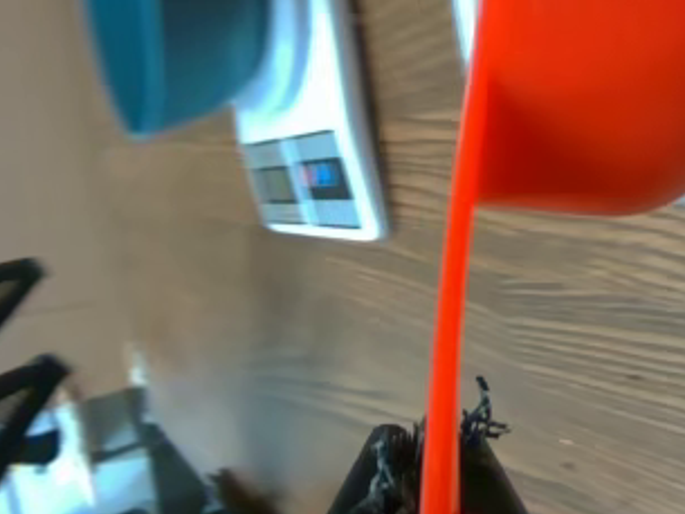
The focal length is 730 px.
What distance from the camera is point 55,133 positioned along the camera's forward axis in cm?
110.5

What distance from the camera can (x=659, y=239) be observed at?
232 millimetres

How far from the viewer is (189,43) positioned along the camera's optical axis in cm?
34.5

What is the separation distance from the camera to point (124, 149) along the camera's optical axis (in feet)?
3.162

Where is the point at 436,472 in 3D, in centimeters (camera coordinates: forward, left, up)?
(7.2, -0.9, -2.1)

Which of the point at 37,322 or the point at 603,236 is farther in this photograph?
the point at 37,322

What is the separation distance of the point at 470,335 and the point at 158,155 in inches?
21.97

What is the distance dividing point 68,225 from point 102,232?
4.8 cm

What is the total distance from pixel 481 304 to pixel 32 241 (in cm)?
92.8

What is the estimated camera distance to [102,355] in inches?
46.81

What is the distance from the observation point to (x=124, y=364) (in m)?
1.209

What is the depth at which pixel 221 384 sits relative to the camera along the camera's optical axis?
782 mm

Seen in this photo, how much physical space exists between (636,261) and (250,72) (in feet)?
0.760

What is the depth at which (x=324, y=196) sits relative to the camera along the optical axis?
41.8cm

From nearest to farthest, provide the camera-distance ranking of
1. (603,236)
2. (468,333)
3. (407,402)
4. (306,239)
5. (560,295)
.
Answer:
(603,236)
(560,295)
(468,333)
(407,402)
(306,239)

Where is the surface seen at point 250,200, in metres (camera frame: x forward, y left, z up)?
(0.583, 0.070, 0.045)

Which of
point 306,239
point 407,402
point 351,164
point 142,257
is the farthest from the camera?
point 142,257

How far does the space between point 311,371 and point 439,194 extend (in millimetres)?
240

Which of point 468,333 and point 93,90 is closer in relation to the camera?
point 468,333

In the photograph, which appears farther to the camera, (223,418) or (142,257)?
(142,257)

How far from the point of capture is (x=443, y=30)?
0.312 meters

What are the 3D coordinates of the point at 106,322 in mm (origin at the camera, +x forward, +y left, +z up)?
(1183, 353, -96)

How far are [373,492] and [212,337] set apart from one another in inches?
27.99
